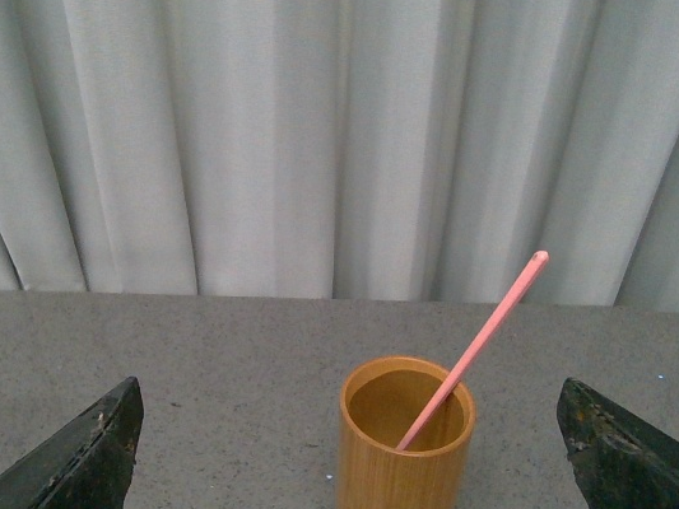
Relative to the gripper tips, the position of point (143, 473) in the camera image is lower.
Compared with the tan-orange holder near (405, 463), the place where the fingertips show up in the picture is higher.
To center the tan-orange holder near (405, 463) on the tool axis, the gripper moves 5.1 cm right and 16.1 cm down.
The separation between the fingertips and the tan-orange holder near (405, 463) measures 20.5 cm.
